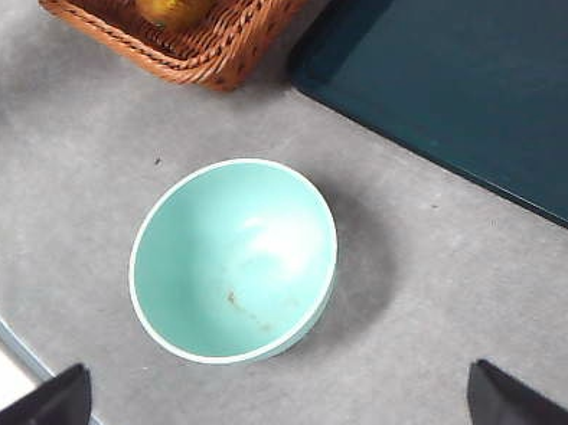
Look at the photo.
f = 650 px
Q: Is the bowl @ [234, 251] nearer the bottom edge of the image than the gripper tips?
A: no
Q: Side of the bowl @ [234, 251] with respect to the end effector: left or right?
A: left
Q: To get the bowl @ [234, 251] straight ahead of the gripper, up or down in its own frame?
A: down
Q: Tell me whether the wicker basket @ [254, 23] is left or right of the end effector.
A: left
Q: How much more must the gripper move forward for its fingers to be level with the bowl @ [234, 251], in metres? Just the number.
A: 0.273
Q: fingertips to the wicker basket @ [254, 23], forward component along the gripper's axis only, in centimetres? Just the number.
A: 32.7
